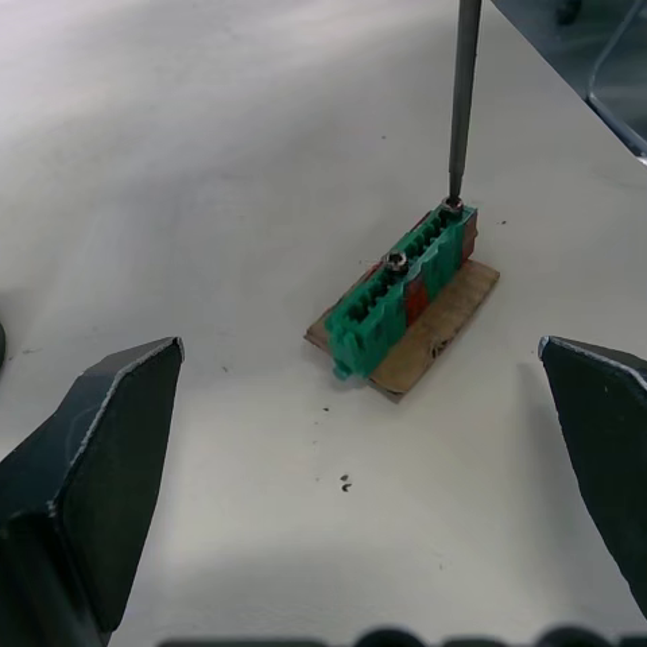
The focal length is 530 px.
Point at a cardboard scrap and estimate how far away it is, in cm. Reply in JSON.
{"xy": [449, 313], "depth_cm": 12.3}
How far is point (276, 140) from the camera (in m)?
0.177
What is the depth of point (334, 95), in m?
0.188
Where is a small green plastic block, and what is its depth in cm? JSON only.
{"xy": [371, 317], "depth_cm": 10.7}
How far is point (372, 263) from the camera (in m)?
0.138
